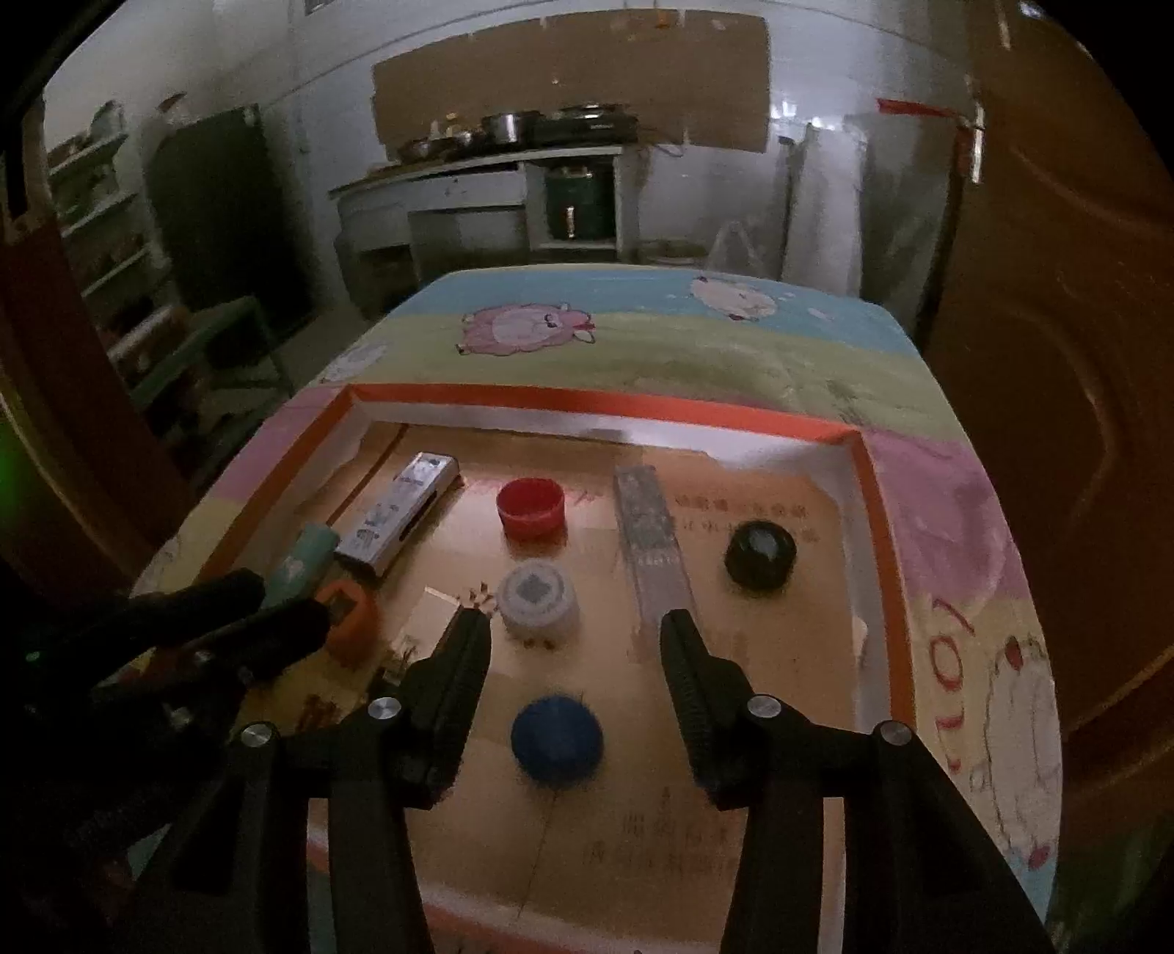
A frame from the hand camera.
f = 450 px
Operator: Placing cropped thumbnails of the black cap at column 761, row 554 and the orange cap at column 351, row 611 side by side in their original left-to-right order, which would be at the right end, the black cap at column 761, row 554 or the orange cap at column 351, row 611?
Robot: the black cap
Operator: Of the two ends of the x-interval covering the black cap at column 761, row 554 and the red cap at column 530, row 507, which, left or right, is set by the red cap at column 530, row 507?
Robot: left
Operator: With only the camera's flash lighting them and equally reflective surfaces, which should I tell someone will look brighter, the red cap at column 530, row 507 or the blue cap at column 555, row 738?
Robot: the blue cap
